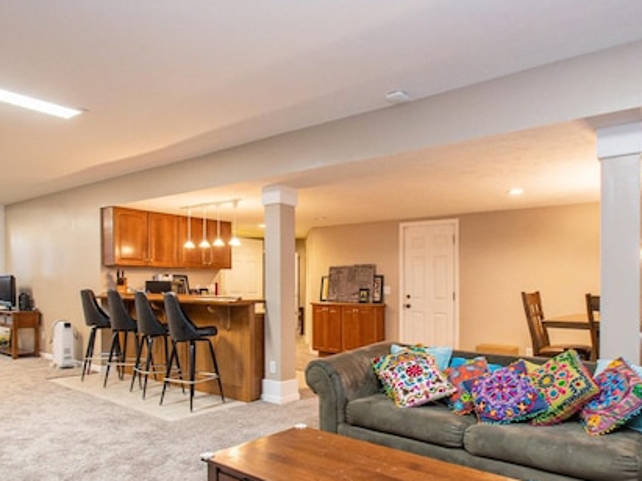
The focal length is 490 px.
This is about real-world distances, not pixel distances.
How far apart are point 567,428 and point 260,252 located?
26.1 feet

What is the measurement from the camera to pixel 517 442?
8.05 feet

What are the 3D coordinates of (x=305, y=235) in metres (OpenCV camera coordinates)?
(-0.30, -0.09, 9.56)

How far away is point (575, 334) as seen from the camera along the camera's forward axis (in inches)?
246

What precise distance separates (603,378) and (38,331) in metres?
7.61

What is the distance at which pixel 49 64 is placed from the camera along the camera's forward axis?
3.06m

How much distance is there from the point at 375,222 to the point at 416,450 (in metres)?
5.31

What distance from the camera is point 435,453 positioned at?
2.76 meters

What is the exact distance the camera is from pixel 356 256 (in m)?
8.14

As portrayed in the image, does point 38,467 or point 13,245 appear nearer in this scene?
point 38,467

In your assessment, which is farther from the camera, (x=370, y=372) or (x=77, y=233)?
(x=77, y=233)

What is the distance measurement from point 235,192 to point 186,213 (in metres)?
1.76

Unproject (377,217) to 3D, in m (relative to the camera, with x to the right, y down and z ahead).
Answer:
(0.85, -0.33, 7.42)

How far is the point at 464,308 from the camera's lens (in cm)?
698

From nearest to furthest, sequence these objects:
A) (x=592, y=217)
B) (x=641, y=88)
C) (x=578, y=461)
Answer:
(x=578, y=461) < (x=641, y=88) < (x=592, y=217)

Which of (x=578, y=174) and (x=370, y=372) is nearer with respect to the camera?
(x=370, y=372)

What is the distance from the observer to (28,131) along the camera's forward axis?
435cm

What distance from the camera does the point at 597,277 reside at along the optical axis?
19.4 feet

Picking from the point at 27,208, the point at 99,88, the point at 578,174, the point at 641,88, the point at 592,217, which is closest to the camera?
the point at 641,88

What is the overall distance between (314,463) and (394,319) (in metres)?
5.77

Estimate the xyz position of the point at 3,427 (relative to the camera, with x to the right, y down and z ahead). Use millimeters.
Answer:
(-2543, 1502, 3881)

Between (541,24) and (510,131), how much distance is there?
2.43 ft

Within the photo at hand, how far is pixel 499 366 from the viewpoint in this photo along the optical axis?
324cm
